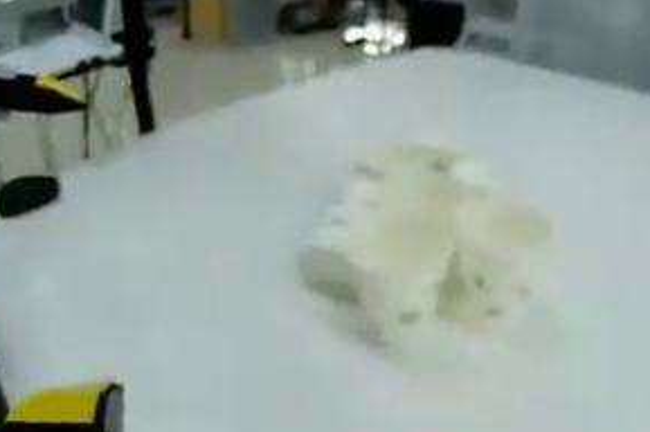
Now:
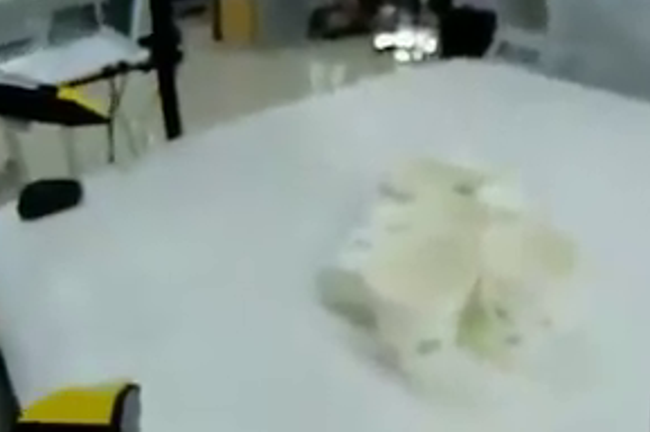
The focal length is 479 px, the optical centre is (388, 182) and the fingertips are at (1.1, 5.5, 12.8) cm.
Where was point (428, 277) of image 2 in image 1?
[406, 251]
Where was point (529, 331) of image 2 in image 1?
[508, 301]
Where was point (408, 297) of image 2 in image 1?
[388, 271]
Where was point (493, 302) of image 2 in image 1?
[471, 272]
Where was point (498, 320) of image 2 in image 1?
[476, 289]
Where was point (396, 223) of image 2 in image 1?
[373, 200]
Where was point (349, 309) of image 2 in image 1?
[330, 287]
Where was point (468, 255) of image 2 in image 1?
[445, 229]
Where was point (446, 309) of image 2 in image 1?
[425, 280]
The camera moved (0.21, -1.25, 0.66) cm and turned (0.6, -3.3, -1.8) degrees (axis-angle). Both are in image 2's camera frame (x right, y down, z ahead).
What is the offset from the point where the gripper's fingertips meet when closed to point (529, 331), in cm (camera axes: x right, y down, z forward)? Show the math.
Same point in image 1: (508, 301)
Lens distortion: too large to triangulate
Estimated depth: about 31.9 cm
Right of the camera: about 10.0 cm
Down from the camera: about 10.6 cm
From the fingertips = (right, down, depth) - fingertips = (10.0, 10.6, 31.9) - (1.1, 5.5, 12.8) = (8.9, 5.1, 19.1) cm
Between the fingers? no
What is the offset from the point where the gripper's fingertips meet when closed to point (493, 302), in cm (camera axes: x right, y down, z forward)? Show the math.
Same point in image 1: (471, 272)
Lens distortion: too large to triangulate
Estimated depth: about 30.6 cm
Right of the camera: about 7.0 cm
Down from the camera: about 8.0 cm
From the fingertips = (right, down, depth) - fingertips = (7.0, 8.0, 30.6) - (1.1, 5.5, 12.8) = (5.9, 2.5, 17.8) cm
Between the fingers? no
